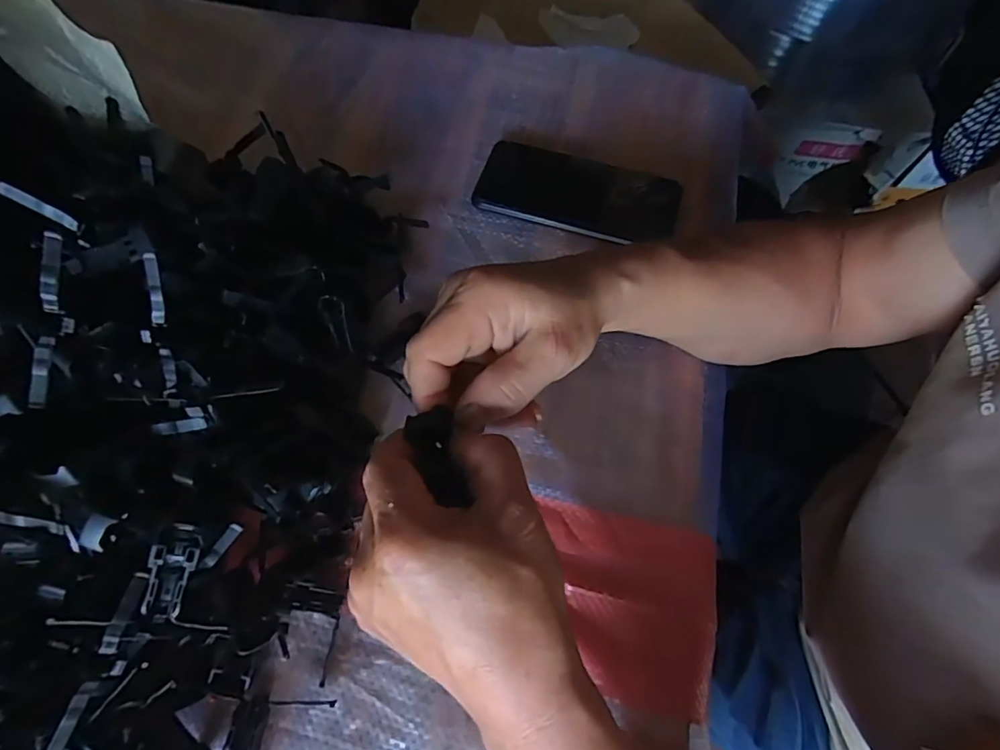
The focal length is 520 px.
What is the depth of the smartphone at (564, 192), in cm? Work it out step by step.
Edges: (480, 172), (676, 219)
True size parallel to the image plane ≈ 16.6 cm
Size in pixels = √((676 - 480)² + (219 - 172)²) = 202 px
Depth = focal length × true size / size in pixels = 520 × 16.6 / 202 = 42.7 cm
